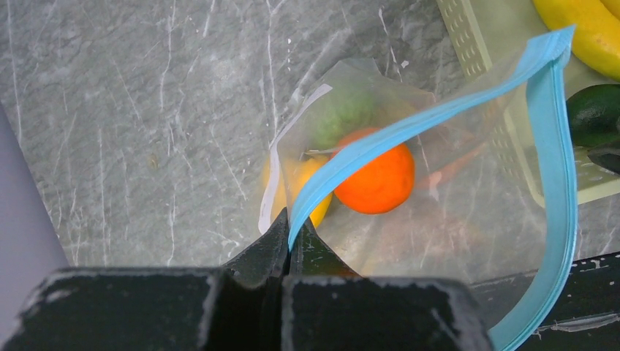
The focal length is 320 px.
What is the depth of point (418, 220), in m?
0.354
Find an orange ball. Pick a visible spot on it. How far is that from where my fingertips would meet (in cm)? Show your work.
Where the fingertips would meet: pixel (296, 214), depth ≈ 14.9 cm
Orange ball: pixel (373, 191), depth ≈ 25.5 cm
Forward = object depth - fingertip depth = 25.5 - 14.9 = 10.6 cm
Right of the fingertips ≈ 5.8 cm
Down from the fingertips ≈ -0.6 cm
Distance = √(forward² + right² + down²) = √(10.6² + 5.8² + (-0.6)²) = 12.1 cm
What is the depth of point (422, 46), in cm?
32.7
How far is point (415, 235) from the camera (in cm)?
35.6
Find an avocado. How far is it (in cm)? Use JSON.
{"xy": [593, 106], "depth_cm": 26.7}
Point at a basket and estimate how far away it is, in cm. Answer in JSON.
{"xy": [491, 25], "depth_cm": 31.1}
